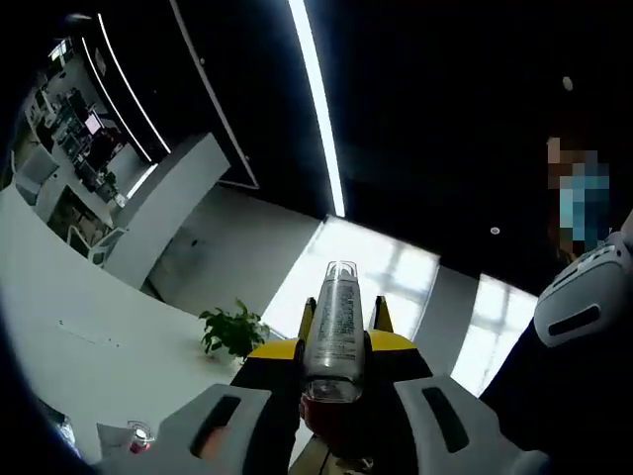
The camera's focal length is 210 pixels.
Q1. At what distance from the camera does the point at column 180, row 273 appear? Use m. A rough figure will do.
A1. 2.92 meters.

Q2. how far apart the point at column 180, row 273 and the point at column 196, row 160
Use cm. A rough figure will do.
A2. 185 centimeters.

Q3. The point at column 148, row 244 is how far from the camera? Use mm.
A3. 2236 millimeters.

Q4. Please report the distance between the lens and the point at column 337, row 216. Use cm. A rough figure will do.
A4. 311 centimeters.

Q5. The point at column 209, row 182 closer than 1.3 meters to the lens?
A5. No.

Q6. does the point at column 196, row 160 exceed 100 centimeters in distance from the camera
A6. Yes.

